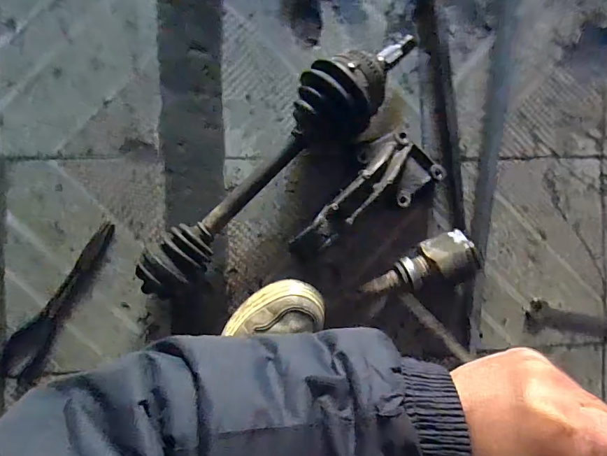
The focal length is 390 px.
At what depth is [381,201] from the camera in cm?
58.4

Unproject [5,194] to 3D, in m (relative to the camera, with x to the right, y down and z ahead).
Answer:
(-0.402, -0.045, 0.527)

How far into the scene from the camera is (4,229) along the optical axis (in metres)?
0.53

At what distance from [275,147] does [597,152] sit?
1.727 feet

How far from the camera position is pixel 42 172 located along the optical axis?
0.53m

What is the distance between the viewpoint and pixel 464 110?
2.053 feet

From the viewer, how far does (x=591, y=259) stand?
2.092 ft

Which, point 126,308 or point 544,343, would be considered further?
point 544,343

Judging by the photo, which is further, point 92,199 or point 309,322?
point 92,199

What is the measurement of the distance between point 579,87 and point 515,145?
15.1 cm

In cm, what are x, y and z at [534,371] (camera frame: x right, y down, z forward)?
(13.1, 8.1, 22.1)

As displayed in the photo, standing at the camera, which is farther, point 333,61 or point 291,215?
point 291,215

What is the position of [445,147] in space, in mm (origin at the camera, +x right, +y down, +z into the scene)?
(216, -122, 594)

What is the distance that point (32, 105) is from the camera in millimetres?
521

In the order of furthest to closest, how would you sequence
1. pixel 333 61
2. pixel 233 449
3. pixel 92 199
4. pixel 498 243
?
pixel 498 243, pixel 92 199, pixel 333 61, pixel 233 449

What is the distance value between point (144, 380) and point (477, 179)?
1.834ft

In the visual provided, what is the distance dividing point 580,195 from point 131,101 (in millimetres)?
705

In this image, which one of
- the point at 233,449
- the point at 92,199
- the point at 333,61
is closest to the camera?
the point at 233,449

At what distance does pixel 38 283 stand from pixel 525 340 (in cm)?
72.4

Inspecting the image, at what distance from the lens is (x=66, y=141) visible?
532mm

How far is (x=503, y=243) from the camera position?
610 millimetres

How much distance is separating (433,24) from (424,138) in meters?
0.17

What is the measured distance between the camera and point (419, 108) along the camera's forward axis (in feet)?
1.96
